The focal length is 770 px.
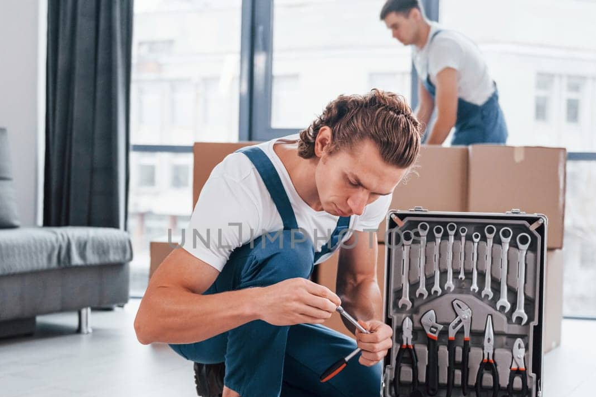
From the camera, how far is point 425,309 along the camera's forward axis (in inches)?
62.2

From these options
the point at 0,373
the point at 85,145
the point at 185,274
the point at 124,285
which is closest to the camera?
the point at 185,274

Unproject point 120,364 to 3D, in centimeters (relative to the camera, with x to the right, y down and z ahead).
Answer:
(-61, 57, 259)

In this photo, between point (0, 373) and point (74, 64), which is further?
point (74, 64)

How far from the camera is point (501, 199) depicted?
2.89m

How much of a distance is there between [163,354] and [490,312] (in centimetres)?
156

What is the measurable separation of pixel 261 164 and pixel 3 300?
184cm

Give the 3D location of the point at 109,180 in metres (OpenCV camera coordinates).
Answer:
(-1.02, -0.10, 4.16)

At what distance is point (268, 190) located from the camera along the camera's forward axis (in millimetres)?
1414

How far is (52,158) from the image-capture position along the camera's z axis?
425 cm

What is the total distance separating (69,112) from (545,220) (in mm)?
3291

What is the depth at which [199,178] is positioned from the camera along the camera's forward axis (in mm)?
2988

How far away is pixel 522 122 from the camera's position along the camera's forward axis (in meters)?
3.99

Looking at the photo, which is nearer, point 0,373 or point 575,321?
point 0,373

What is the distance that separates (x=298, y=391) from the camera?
164 centimetres

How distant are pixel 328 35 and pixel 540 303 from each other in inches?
118

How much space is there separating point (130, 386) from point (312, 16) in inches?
103

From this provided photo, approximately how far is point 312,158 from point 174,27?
3369 mm

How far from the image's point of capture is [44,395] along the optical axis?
2.15m

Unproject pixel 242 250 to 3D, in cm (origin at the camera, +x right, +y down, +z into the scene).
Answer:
(-11, 10, 147)

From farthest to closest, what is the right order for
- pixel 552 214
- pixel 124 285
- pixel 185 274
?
pixel 124 285, pixel 552 214, pixel 185 274

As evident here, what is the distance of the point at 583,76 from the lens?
3947 mm

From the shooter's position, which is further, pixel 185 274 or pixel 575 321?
pixel 575 321
